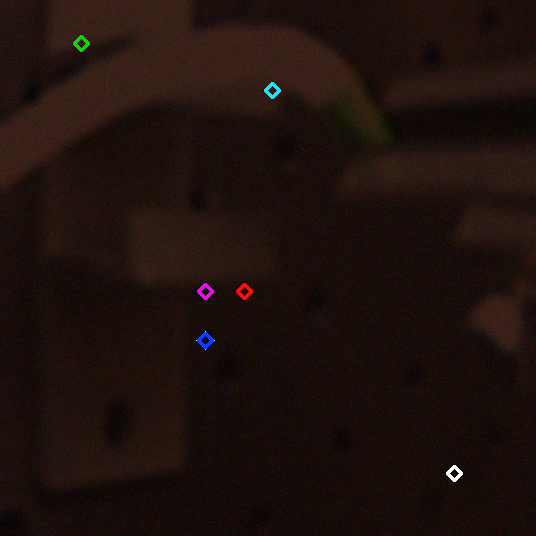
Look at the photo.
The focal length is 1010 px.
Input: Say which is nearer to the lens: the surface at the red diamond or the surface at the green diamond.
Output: The surface at the green diamond.
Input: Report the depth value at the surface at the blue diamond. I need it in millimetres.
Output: About 184 mm.
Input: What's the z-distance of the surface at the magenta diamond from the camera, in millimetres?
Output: About 183 mm.
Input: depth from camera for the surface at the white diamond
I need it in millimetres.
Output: About 236 mm.
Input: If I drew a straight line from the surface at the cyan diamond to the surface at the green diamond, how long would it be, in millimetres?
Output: About 30 mm.
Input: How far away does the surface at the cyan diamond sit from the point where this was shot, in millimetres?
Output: About 156 mm.
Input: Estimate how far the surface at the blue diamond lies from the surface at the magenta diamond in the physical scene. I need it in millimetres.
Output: About 7 mm.
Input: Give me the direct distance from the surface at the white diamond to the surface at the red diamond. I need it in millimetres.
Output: About 75 mm.
